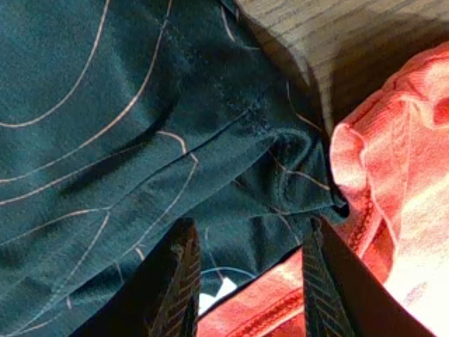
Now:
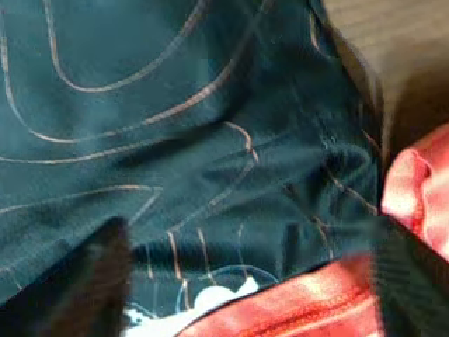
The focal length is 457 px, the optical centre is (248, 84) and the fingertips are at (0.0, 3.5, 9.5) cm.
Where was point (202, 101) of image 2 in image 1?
[130, 115]
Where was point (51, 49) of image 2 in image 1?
out of view
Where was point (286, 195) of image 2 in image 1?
[241, 191]
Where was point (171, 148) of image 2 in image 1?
[111, 166]
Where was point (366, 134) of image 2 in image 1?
[300, 116]
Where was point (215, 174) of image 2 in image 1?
[161, 184]
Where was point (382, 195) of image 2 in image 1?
[331, 173]
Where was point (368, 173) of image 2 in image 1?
[313, 153]
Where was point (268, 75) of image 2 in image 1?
[190, 76]
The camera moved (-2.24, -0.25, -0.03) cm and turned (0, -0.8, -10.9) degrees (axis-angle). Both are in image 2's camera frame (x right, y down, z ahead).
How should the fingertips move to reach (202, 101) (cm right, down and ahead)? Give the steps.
In image 1: (130, 115)
Lens distortion: small
Corrected for the turn = (130, 115) rotated by (0, 0.8, 10.9) degrees = (133, 93)
Shift in x = 133 - 202 = -69 px
Pixels from centre = 133 - 248 = -115 px
Depth = (focal length × move right - pixels from centre × move ahead) / shift = (457 × (-2.24) - (-115) × (-0.03)) / (-69) = (-1023.68 - 3.45) / (-69) = -1027.13 / (-69) = 14.9 cm
Right of the camera = (x - centre x) × depth / focal length = (202 - 248) × 14.9 / 457 = -1.5 cm
Down from the camera = (y - centre y) × depth / focal length = (101 - 84) × 14.9 / 457 = 0.6 cm
Offset = (right, down, depth) - fingertips = (-1.5, 0.6, 14.9) - (0.0, 3.5, 9.5) = (-1.5, -2.9, 5.4) cm
Between the fingers? no
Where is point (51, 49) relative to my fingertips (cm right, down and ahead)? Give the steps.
In image 1: out of view, so can't triangulate
Depth ≈ 14.9 cm
Right of the camera = (x - centre x) × depth / focal length = (51 - 248) × 14.9 / 457 = -6.4 cm
Down from the camera = (y - centre y) × depth / focal length = (49 - 84) × 14.9 / 457 = -1.1 cm
Offset = (right, down, depth) - fingertips = (-6.4, -1.1, 14.9) - (0.0, 3.5, 9.5) = (-6.4, -4.6, 5.4) cm
Between the fingers? no
